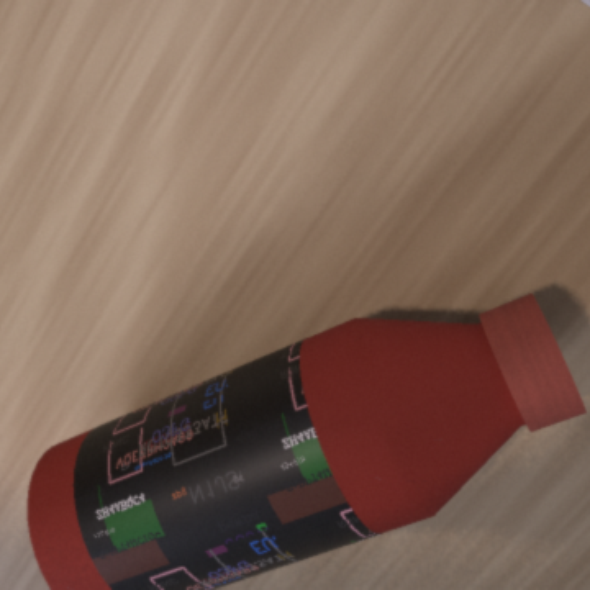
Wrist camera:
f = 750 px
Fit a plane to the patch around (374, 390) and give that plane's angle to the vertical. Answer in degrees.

48

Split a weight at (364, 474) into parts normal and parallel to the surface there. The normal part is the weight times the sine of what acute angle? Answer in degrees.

88

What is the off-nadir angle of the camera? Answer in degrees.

17

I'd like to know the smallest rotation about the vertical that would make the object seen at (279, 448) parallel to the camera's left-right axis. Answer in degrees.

26

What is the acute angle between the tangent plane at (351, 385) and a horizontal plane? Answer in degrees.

41

